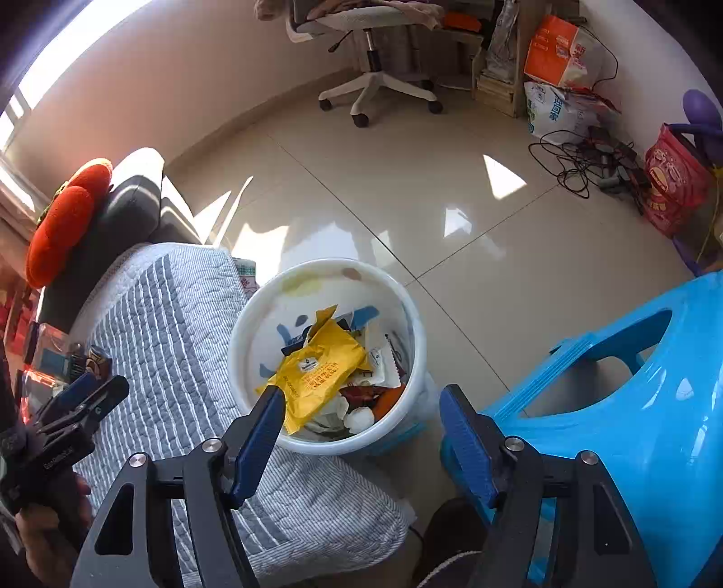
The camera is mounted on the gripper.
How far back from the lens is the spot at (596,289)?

51.0 centimeters

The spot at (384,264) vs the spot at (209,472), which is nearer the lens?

the spot at (209,472)

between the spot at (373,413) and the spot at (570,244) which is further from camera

the spot at (570,244)

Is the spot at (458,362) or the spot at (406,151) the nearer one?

the spot at (458,362)

